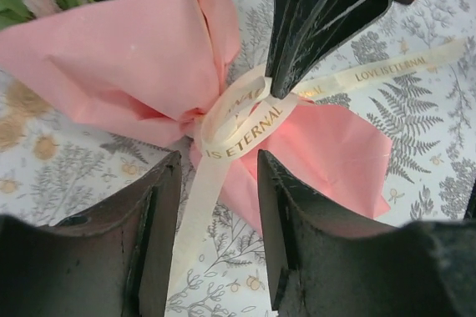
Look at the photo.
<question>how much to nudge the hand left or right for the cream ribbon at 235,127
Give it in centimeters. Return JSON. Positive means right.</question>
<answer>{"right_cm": 1.1}</answer>
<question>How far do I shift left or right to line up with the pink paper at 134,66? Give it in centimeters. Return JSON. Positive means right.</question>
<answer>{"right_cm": -6.0}</answer>
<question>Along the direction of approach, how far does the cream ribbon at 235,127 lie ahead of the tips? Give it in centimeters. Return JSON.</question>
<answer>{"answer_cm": 5.6}</answer>
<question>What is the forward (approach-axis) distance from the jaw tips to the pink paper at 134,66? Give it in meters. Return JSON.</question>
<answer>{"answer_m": 0.099}</answer>
